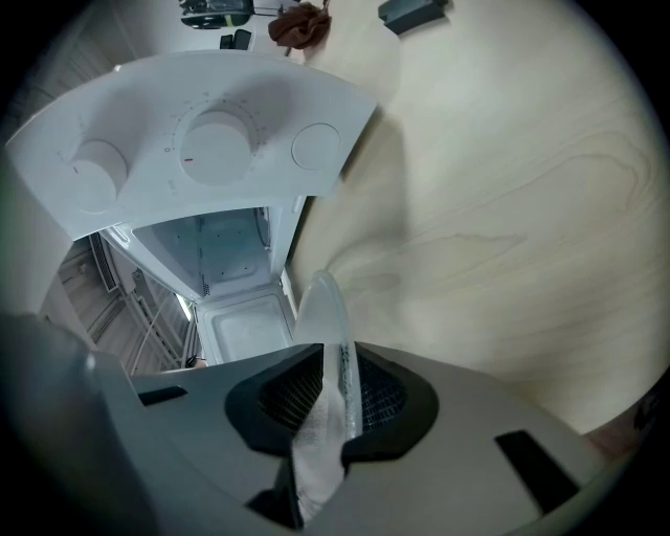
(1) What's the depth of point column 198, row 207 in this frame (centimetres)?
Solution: I'd estimate 12.1 centimetres.
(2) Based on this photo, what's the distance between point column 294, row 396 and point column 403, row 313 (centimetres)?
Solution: Just about 10.0 centimetres.
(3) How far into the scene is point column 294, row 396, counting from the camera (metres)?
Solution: It's about 0.076 metres away.
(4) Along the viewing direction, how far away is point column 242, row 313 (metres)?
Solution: I'd estimate 0.355 metres.
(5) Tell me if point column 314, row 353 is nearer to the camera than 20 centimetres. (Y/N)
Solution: Y
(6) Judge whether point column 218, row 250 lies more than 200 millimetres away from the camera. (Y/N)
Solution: Y
